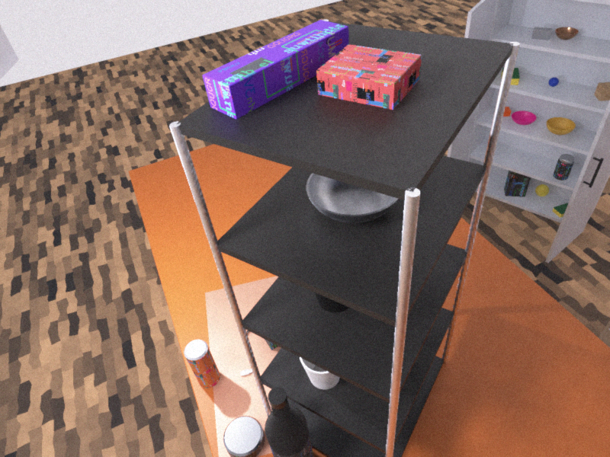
The camera is separated from the can seen at (202, 363) by 39.6 inches.
The camera is separated from the spot at (491, 278) by 48.8 inches.
From the viewpoint of this photo, the box seen at (274, 68) is 19.4 inches away.
Seen from the camera, the bottle seen at (287, 427) lies at a depth of 30.2 inches.
Relative to the camera, the spot at (376, 363) sits at a depth of 26.3 inches.
For the spot at (565, 79) versus the spot at (383, 159), closer to the camera is the spot at (383, 159).
The distance between the lens and the spot at (245, 64) is 19.4 inches.
As the crow flies, the can seen at (202, 363) to the bottle seen at (287, 427) is 12.2 inches.
